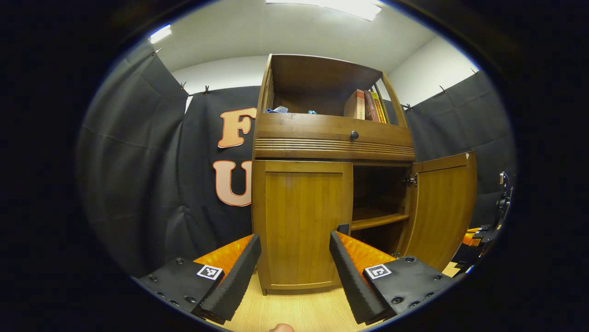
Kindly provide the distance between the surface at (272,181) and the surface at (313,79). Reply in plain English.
The distance is about 68.6 centimetres.
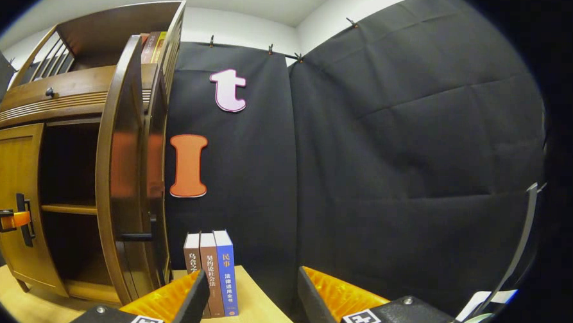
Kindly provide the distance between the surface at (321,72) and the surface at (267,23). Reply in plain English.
The distance is about 149.4 centimetres.
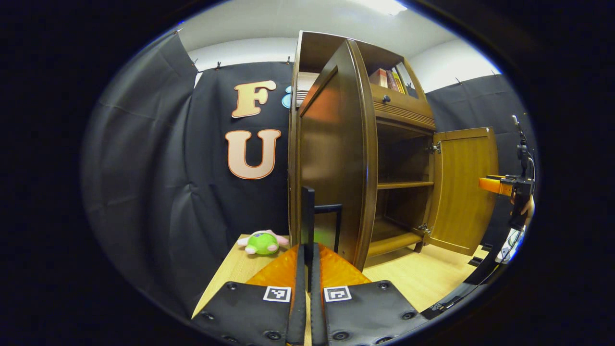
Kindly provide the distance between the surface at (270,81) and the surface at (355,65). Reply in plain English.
The distance is about 95.8 centimetres.
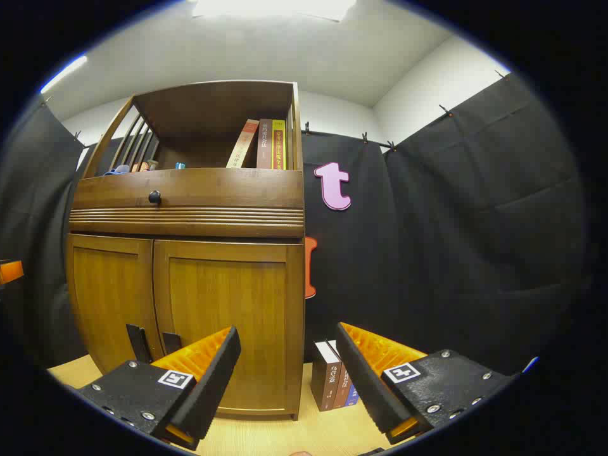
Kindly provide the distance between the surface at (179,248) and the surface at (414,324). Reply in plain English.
The distance is about 90.2 centimetres.
